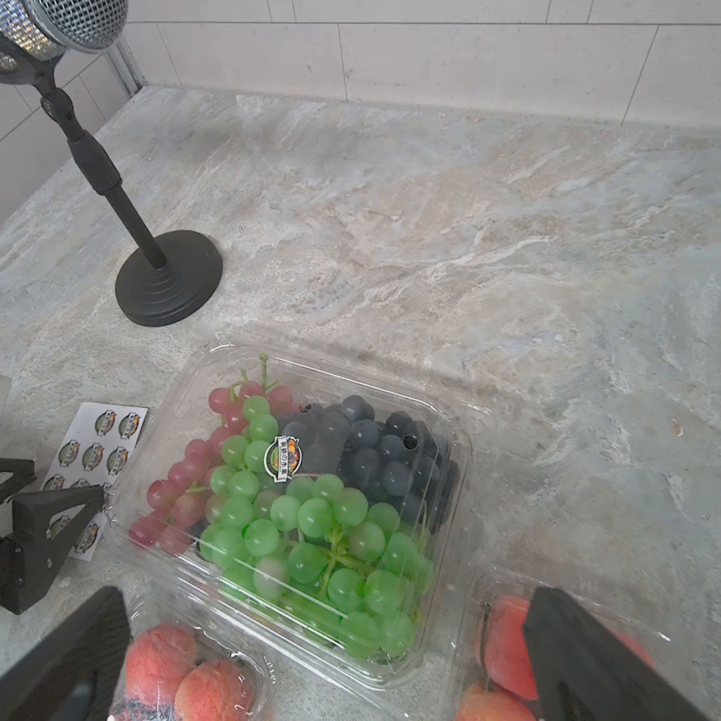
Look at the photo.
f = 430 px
axial distance tip to the black stand at (x=166, y=280)	363 mm
the black stand at (x=166, y=280) L-R distance from jaws	left: 165 mm
lateral gap to the sticker sheet at (x=103, y=435)	left: 199 mm
